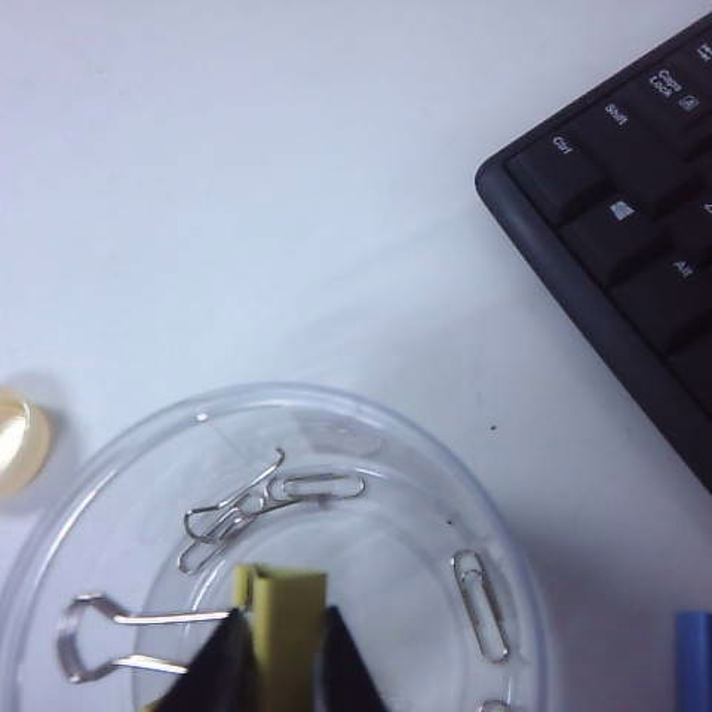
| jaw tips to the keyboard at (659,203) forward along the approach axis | 4.9 inches |
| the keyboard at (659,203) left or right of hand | right |
